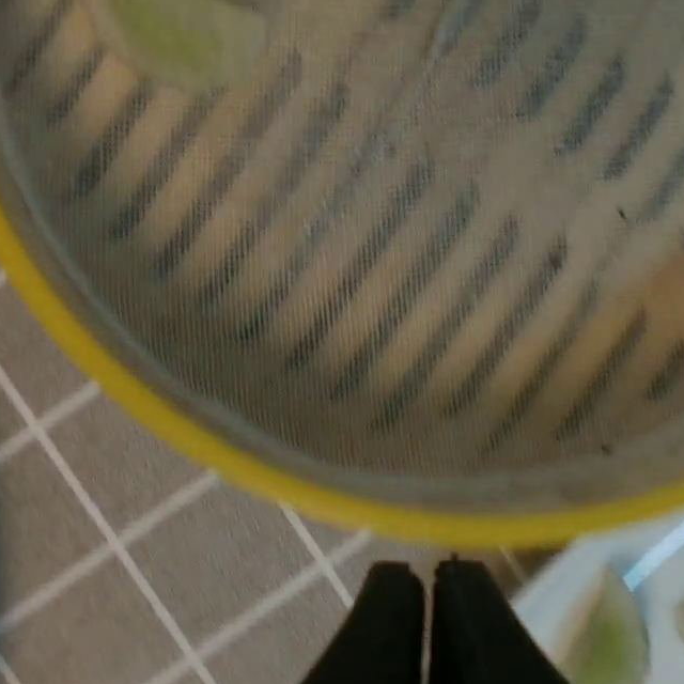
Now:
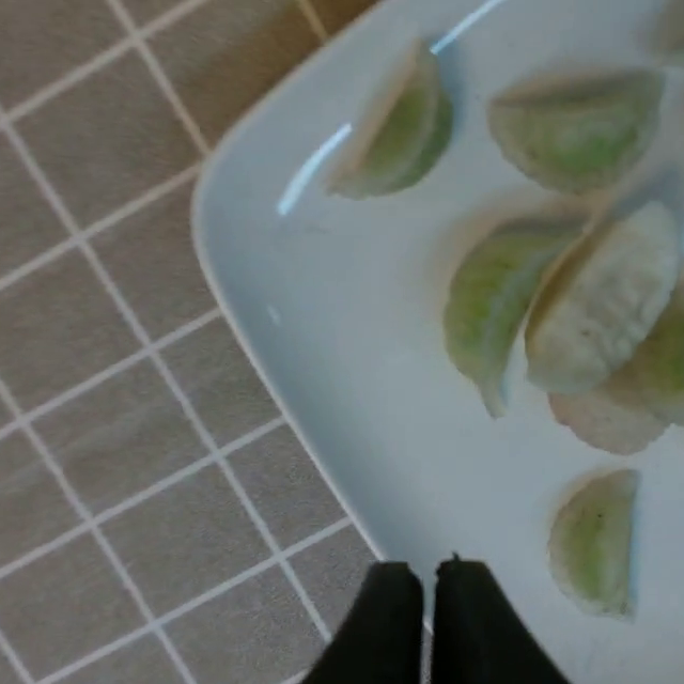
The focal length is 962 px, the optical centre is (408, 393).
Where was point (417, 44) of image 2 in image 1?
[607, 573]
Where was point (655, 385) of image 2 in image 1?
out of view
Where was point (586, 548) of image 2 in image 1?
out of view
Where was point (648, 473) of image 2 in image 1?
out of view
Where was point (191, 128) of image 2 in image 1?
hidden
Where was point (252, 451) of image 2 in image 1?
out of view
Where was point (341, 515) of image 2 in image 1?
out of view
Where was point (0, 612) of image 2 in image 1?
out of view
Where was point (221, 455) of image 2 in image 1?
out of view
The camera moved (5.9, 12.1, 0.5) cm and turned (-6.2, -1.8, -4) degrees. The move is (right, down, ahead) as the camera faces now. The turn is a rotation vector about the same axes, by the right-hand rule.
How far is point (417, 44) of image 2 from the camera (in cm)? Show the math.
Match in image 1: (607, 573)
Lens distortion: small
Corrected for the turn = (607, 573) rotated by (6.2, 1.8, 4) degrees = (626, 482)
Disparity in y = 482 - 44 = 438 px
Pixels from centre = 482 - 393 = 89 px
Depth = (focal length * move down - pixels from centre * move ahead) / disparity = (962 * 12.1 - 89 * 0.5) / 438 = (11640.2 - 44.5) / 438 = 11595.7 / 438 = 26.5 cm
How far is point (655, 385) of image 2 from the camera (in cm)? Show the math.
Match in image 1: out of view, so can't triangulate
Estimated depth ~ 27.8 cm
